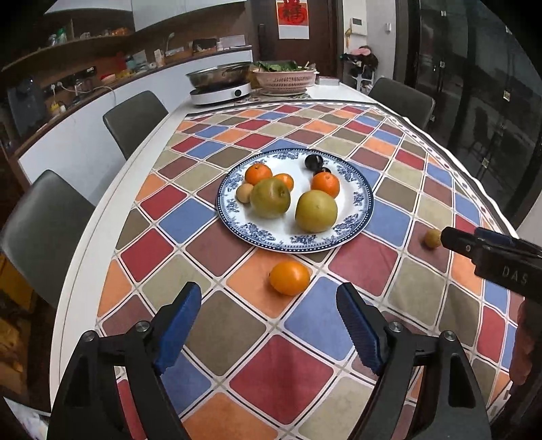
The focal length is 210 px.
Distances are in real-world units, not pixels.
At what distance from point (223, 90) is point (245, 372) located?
789 mm

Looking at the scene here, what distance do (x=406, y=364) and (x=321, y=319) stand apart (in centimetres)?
13.7

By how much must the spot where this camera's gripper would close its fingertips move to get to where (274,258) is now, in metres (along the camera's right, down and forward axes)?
(0.007, -0.003, 0.098)

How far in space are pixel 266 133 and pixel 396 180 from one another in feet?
0.97

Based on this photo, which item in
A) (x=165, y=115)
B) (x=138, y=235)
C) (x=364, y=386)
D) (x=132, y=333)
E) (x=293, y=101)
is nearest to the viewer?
(x=132, y=333)

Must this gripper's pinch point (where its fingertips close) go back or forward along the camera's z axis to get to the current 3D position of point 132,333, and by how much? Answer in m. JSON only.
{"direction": "back", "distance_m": 0.067}

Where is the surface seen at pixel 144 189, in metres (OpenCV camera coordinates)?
(-0.239, -0.078, 0.343)

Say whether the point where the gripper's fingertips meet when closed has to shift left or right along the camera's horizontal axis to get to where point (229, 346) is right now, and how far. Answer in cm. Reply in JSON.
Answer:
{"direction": "left", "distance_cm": 3.6}

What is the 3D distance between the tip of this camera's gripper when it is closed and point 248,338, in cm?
8.1

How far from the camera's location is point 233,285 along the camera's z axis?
8.30 inches

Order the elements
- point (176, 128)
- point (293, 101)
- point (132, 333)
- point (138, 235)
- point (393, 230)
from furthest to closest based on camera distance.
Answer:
point (293, 101), point (176, 128), point (138, 235), point (393, 230), point (132, 333)

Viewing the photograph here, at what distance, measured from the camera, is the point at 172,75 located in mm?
1333

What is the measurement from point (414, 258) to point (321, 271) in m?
0.12

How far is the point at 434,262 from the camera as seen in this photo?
20.1 cm

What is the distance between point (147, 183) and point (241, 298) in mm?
305

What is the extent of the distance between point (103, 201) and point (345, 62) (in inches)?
95.01

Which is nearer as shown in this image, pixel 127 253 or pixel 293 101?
pixel 127 253

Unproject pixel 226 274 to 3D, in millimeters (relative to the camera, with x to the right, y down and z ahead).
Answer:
(-46, 48, 220)

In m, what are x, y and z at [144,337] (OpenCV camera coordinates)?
(-0.049, 0.042, 0.063)

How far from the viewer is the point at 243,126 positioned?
1.594 ft

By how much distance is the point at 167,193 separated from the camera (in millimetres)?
327

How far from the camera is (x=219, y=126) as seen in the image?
501 millimetres

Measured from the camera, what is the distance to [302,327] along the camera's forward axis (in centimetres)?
17.7

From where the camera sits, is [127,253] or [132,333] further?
[127,253]

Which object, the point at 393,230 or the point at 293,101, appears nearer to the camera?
the point at 393,230

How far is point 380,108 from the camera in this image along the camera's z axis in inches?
23.39

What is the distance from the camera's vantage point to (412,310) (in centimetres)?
17.0
